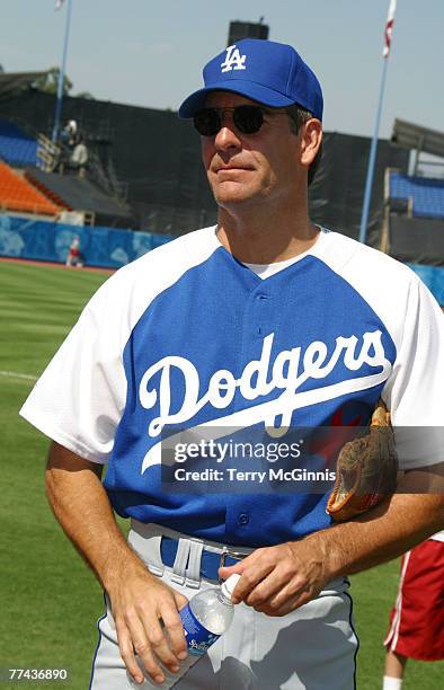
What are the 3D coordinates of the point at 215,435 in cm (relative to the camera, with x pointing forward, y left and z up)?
(300, 2, -22)

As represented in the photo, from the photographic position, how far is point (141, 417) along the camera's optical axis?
2.99 m

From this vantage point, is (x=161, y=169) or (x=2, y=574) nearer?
(x=2, y=574)

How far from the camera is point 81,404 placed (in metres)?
3.01

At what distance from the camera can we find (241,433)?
3.00 meters

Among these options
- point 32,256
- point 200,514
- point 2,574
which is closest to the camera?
point 200,514

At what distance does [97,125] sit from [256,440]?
63.6 metres

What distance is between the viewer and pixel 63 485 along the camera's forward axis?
9.85 ft

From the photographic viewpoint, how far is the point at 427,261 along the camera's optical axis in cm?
5231

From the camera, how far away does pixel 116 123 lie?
64562 mm

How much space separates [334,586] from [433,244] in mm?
51130

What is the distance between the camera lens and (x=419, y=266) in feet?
165

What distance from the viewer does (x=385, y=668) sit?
5820 millimetres

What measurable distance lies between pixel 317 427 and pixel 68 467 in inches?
24.6

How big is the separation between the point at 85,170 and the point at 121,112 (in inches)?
186

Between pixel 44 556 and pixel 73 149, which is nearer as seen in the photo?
pixel 44 556

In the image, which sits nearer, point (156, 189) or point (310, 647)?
point (310, 647)

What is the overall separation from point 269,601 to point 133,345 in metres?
0.75

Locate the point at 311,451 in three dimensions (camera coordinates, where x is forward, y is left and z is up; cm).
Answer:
(300, -22, -26)

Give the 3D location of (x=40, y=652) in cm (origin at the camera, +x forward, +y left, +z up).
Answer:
(607, 91, -153)

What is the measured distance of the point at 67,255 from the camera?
51031 millimetres

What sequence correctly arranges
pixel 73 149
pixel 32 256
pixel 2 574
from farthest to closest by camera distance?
pixel 73 149 > pixel 32 256 > pixel 2 574

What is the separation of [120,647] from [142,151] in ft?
207
